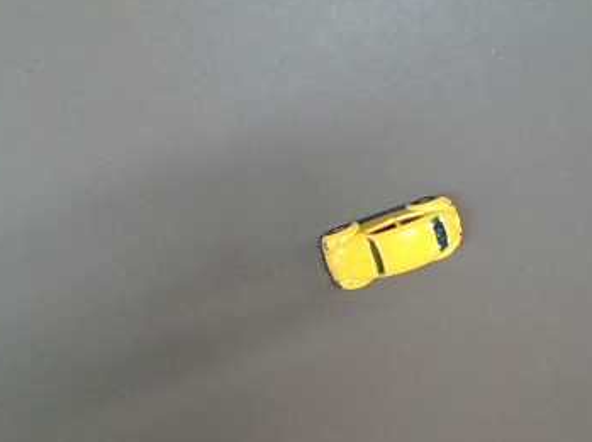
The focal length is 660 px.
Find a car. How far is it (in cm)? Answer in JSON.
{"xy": [389, 244], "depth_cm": 48.4}
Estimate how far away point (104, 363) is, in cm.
53.2
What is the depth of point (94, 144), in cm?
49.0
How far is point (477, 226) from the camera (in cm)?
51.7
